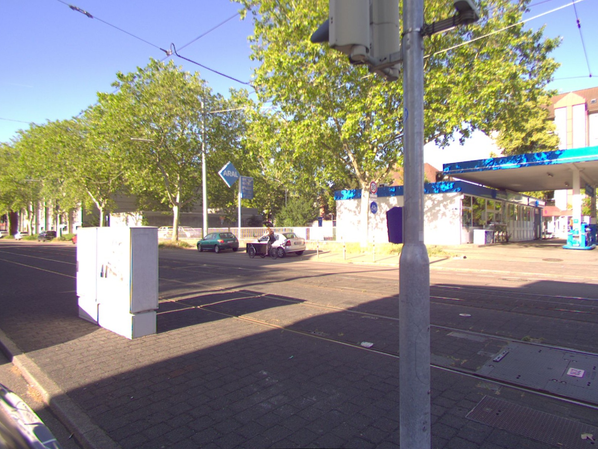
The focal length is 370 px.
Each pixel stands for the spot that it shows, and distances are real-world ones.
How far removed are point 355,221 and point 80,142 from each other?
29.8 meters

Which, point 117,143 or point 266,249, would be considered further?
point 117,143

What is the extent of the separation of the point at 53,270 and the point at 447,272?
14.2m

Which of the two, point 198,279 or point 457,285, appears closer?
point 457,285

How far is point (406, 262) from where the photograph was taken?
16.8 m

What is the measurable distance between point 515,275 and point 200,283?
386 inches

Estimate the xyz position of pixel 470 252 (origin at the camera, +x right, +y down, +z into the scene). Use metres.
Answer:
(9.07, 1.43, 19.34)

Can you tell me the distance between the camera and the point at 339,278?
10236 mm

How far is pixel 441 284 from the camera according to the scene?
900cm

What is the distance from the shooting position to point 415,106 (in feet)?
6.06

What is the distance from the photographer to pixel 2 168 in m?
63.0

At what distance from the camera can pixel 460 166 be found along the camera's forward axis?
22100mm

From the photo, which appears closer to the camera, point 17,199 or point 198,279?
point 198,279

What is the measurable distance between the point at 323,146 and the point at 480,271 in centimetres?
1212

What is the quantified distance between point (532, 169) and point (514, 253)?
624cm

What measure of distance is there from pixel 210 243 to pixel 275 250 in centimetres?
841

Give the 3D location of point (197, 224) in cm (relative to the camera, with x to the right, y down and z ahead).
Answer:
(-1375, 2, 5130)

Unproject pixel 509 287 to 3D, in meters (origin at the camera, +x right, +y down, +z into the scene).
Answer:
(4.85, 1.42, 8.37)

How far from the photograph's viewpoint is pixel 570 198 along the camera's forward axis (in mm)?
47794

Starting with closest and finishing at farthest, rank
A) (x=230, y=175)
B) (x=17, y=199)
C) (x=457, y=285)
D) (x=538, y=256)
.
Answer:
(x=457, y=285), (x=538, y=256), (x=230, y=175), (x=17, y=199)

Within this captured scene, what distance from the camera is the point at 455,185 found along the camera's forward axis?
73.5 ft

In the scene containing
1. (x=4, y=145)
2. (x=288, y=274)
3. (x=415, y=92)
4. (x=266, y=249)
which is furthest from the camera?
(x=4, y=145)

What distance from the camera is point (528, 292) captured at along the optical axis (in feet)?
25.2
